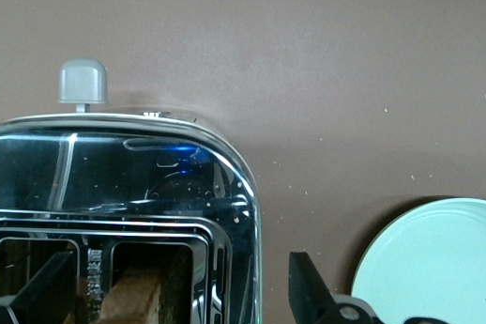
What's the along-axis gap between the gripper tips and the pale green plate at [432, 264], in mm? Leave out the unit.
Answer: 178
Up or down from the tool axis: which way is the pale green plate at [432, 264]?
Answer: down
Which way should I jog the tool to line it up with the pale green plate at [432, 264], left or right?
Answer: right
